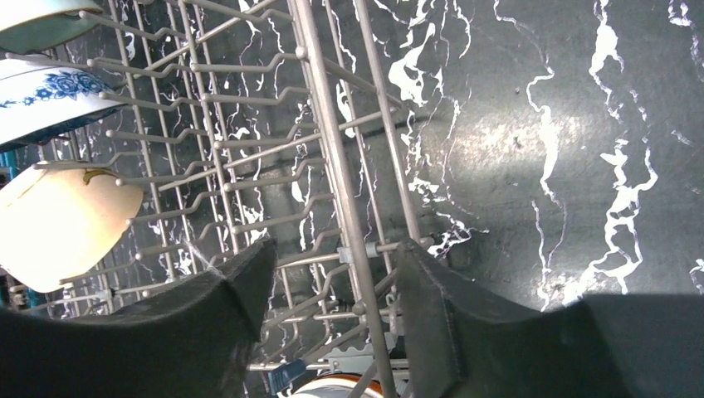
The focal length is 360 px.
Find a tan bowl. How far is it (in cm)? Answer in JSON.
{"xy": [66, 209], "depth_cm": 26.9}
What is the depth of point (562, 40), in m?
0.230
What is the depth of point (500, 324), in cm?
5.0
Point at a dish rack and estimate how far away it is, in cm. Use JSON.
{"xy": [203, 190], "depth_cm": 36.0}
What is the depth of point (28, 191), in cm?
26.2
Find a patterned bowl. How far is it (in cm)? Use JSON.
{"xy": [52, 103], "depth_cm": 26.8}
